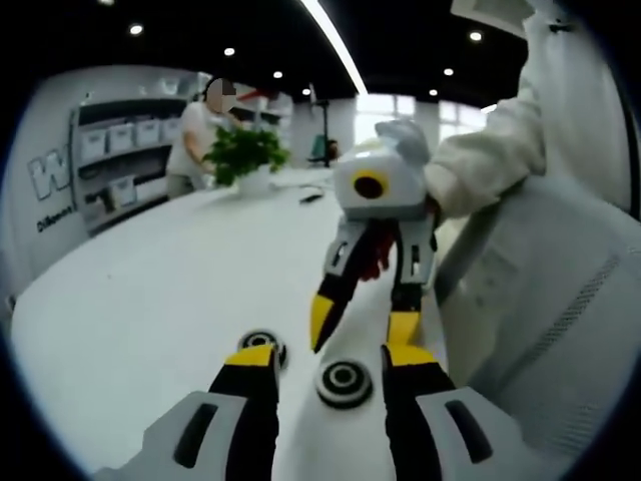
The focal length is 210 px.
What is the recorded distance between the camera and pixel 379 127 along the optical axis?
16.3cm

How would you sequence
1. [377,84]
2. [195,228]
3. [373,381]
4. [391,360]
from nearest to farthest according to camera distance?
1. [391,360]
2. [373,381]
3. [195,228]
4. [377,84]

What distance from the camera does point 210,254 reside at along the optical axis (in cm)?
36.5

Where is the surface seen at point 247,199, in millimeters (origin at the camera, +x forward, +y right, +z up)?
(784, -306, 181)

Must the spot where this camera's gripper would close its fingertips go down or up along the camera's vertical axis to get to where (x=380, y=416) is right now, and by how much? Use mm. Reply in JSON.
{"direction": "down", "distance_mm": 70}

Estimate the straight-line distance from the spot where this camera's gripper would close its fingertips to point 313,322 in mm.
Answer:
56

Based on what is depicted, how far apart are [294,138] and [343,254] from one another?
5172 millimetres

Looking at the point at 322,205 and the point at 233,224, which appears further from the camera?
the point at 322,205

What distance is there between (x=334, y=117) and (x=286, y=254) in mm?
5123

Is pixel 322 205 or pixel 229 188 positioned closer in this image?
pixel 322 205

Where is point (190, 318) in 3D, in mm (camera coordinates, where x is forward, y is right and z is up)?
(210, -164, -87)

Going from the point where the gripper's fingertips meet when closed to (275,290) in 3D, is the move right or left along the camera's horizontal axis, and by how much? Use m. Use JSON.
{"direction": "left", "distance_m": 0.069}

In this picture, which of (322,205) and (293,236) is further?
(322,205)

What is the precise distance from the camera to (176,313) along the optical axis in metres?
0.21

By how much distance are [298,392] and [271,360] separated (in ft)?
0.27

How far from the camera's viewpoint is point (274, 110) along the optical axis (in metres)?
3.50

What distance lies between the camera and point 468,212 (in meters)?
0.23

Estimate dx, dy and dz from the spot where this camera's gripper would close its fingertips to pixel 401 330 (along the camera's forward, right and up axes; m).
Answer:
(0.023, 0.051, -0.002)

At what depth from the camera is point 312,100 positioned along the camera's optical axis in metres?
1.86

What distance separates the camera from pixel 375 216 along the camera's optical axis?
187mm

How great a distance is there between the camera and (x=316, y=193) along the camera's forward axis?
0.79 meters

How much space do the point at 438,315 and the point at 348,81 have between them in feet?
17.44

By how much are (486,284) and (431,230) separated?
0.428ft

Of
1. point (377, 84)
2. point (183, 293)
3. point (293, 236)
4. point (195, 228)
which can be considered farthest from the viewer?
point (377, 84)

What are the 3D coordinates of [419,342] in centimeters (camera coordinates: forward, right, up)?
(18.4, 9.4, -9.7)

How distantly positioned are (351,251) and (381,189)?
62 mm

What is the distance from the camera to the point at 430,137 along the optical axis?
3990 millimetres
